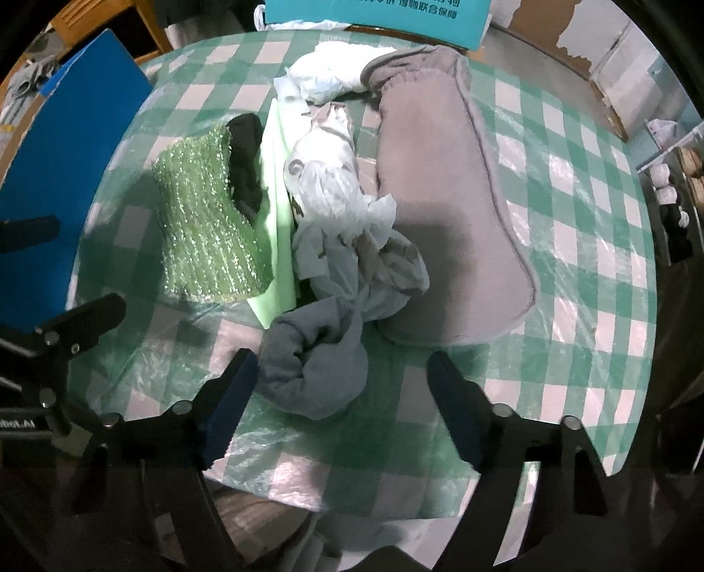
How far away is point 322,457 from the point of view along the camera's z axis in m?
0.13

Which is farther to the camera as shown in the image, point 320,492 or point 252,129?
point 252,129

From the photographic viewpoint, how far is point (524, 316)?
0.15 meters

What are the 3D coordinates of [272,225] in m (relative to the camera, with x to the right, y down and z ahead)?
(-0.043, -0.037, 0.164)

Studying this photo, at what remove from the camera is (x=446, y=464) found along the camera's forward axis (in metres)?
0.13

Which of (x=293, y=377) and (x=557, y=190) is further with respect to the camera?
(x=557, y=190)

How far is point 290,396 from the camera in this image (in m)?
0.11

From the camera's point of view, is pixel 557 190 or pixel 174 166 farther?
pixel 557 190

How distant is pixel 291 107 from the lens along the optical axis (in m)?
0.18

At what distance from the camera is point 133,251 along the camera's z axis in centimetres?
16.5

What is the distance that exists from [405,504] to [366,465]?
1.50 inches

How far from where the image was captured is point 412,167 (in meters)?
0.14

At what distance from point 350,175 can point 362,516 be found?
0.19 m

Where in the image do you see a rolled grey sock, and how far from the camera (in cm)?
(316, 369), 11.4 cm

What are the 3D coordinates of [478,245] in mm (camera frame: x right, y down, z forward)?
(78, -22, 139)

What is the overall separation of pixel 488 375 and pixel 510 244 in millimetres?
88

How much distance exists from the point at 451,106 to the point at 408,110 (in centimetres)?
3.1

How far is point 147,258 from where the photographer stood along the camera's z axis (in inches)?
6.54
